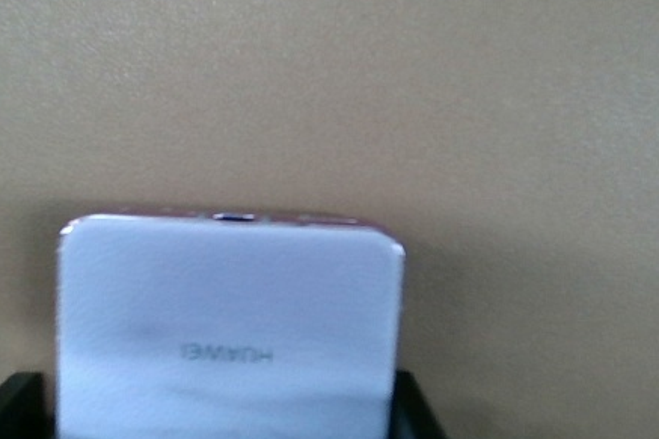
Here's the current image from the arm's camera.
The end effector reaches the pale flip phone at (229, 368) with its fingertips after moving 0.005 m right, 0.023 m up and 0.038 m back.
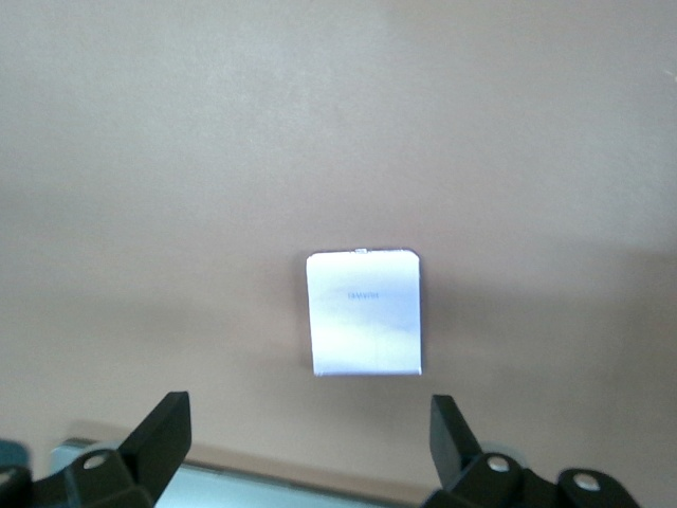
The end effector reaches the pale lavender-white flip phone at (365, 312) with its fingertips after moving 0.028 m right, 0.010 m up and 0.108 m forward.
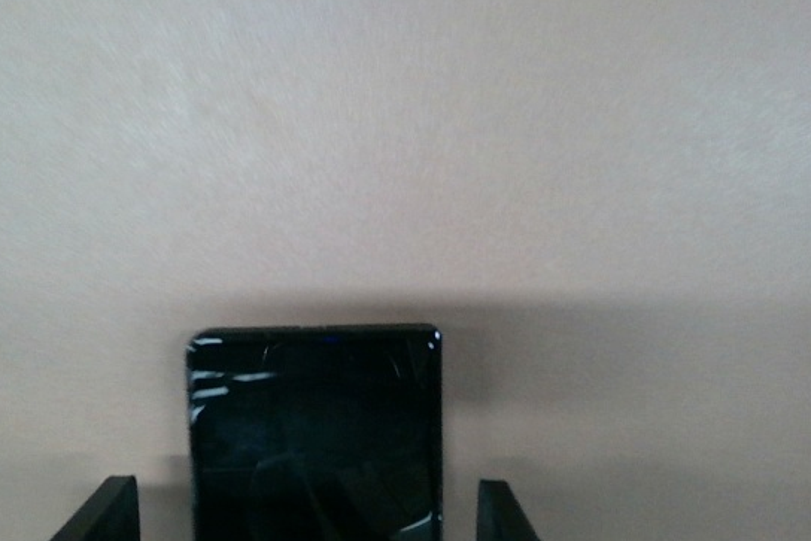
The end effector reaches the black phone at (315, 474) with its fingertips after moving 0.001 m right, 0.010 m up and 0.009 m back.
